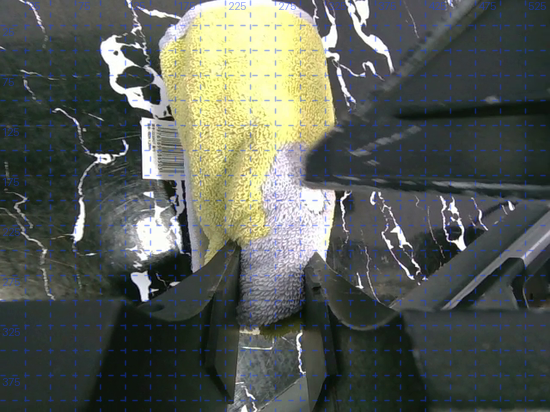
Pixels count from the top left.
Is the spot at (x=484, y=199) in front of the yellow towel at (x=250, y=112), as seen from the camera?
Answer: no
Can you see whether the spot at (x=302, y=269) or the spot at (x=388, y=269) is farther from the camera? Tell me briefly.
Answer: The spot at (x=388, y=269), by depth.
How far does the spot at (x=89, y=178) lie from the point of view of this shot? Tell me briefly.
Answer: About 149 millimetres from the camera.
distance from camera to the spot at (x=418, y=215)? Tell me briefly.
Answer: 246 millimetres.
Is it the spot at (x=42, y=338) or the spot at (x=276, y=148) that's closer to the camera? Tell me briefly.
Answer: The spot at (x=42, y=338) is closest.
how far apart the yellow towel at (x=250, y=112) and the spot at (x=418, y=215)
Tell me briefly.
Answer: Around 172 millimetres.
